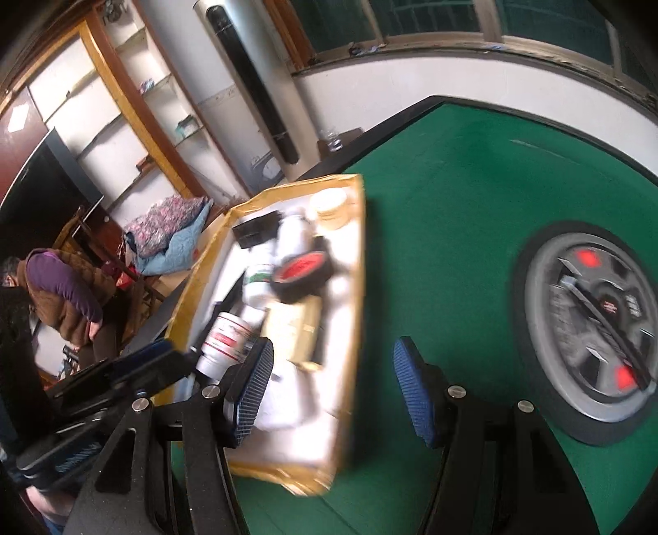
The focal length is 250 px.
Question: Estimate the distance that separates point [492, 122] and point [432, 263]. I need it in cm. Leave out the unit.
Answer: 36.5

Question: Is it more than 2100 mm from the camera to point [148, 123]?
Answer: no

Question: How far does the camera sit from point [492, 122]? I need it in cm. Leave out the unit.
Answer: 33.2

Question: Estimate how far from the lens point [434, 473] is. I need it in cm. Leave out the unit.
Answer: 11.7

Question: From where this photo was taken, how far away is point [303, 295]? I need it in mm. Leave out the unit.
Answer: 196

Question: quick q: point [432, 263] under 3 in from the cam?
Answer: no

